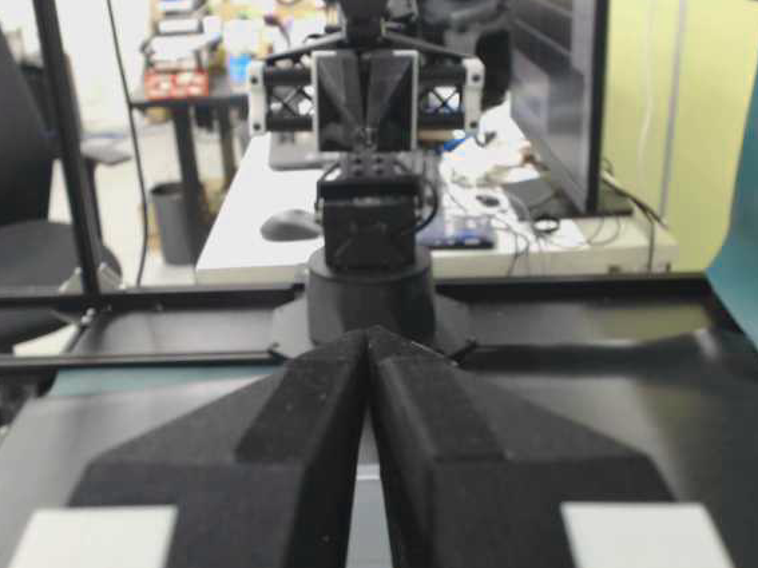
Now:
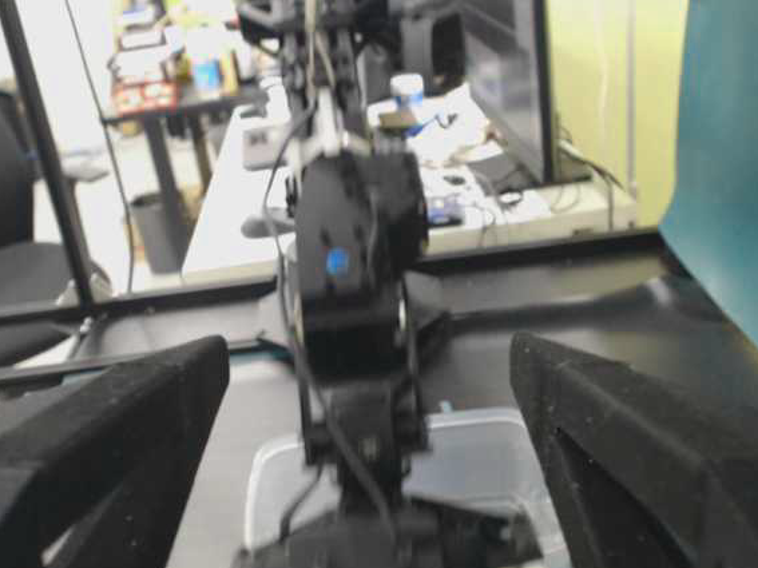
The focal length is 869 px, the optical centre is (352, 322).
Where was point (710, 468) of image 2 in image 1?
on the gripper
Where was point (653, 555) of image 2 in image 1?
on the gripper
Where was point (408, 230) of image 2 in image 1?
moved
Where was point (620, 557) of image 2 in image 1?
on the gripper
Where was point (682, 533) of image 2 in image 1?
on the gripper
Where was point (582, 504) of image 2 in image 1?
on the gripper
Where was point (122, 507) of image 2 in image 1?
on the gripper
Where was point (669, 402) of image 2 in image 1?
on the gripper
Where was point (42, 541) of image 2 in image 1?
on the gripper
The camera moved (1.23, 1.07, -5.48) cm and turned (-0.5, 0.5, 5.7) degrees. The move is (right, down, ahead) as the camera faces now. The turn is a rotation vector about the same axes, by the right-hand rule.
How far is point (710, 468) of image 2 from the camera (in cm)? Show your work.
Same point in image 1: it moves with the camera, so can't triangulate
Estimated depth ≈ 8.4 cm
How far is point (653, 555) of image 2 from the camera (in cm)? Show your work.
Same point in image 1: it moves with the camera, so can't triangulate
Estimated depth ≈ 11.8 cm
